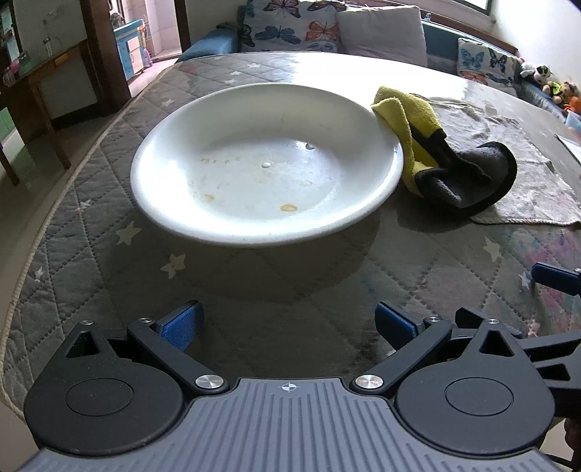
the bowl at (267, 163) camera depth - 0.247m.
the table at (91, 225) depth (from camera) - 0.212m.
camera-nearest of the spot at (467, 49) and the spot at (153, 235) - The spot at (153, 235).
